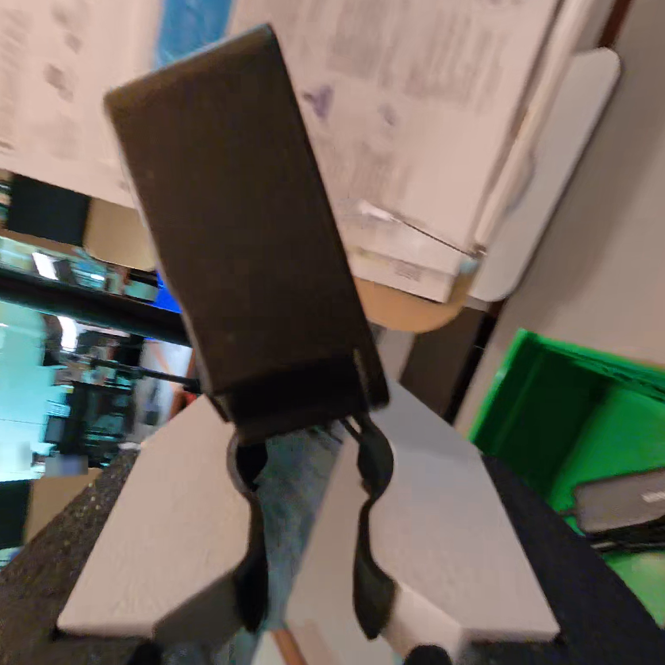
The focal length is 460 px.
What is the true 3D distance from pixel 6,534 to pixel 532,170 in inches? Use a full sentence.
The 3D distance between pixel 6,534 and pixel 532,170 comes to 73.2 inches.
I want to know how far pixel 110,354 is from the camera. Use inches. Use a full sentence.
As far as I can tell, pixel 110,354 is 144.6 inches from the camera.
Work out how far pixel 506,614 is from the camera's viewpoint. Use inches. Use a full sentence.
The distance from the camera to pixel 506,614 is 2.4 inches.
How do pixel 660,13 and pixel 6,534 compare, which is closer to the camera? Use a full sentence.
From the camera's viewpoint, the closer of pixel 660,13 and pixel 6,534 is pixel 660,13.
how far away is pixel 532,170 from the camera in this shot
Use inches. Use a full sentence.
From where the picture was taken, pixel 532,170 is about 19.4 inches away.
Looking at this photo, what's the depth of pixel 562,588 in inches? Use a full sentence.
Pixel 562,588 has a depth from the camera of 2.6 inches.
